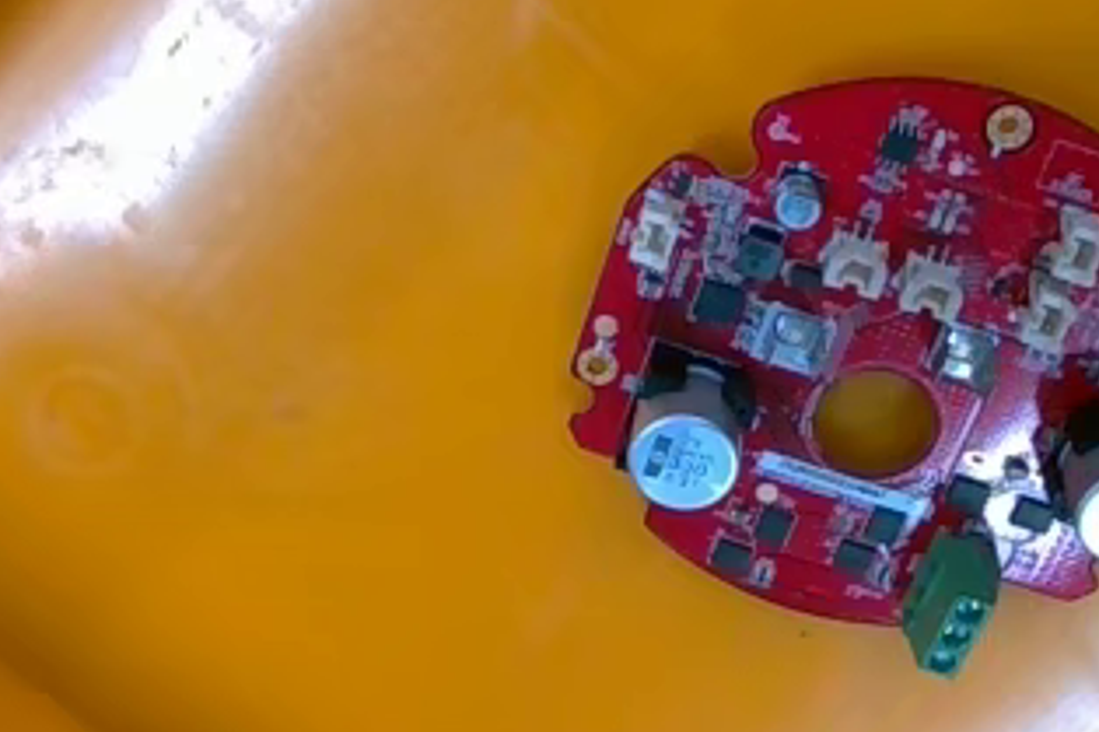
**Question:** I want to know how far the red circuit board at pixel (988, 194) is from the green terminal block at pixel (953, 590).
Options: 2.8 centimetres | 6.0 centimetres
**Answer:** 6.0 centimetres

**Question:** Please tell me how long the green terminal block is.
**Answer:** 2.2 centimetres

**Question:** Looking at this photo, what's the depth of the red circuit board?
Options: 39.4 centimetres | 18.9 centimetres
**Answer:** 18.9 centimetres

